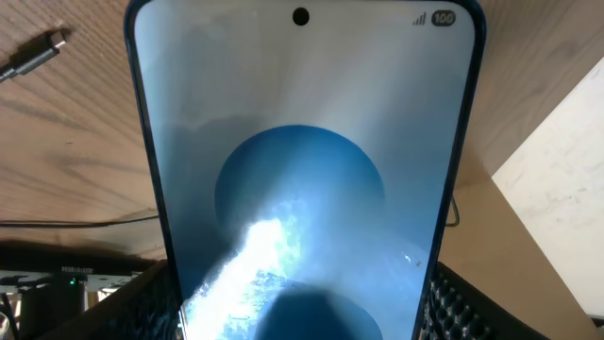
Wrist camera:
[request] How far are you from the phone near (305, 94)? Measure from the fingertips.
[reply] 5.7 cm away.
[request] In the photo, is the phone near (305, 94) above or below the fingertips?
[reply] In the photo, the phone near (305, 94) is above the fingertips.
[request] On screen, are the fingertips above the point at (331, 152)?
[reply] No.
